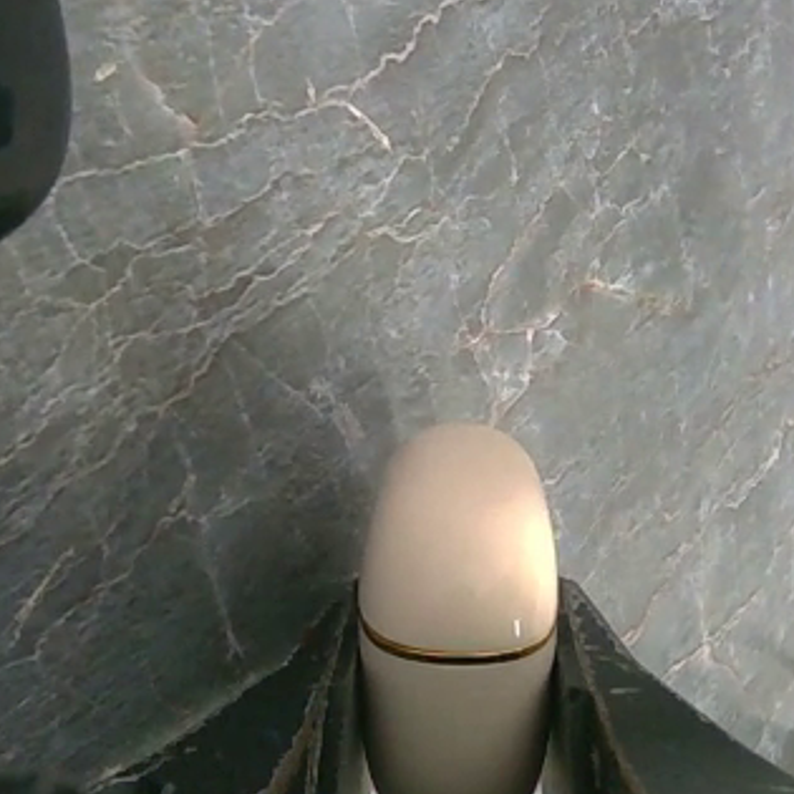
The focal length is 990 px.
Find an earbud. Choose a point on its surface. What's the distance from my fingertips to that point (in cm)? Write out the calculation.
Where the fingertips would meet: pixel (462, 606), depth ~ 14.9 cm
Earbud: pixel (462, 573), depth ~ 11.3 cm
Ahead = object depth - fingertip depth = 11.3 - 14.9 = -3.6 cm
Right of the fingertips ~ 0.0 cm
Down from the fingertips ~ -0.8 cm
Distance = sqrt(ahead**2 + right**2 + down**2) = sqrt((-3.6)**2 + 0.0**2 + (-0.8)**2) = 3.7 cm
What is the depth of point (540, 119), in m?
0.167
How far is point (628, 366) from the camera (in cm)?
20.9
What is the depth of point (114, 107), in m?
0.106
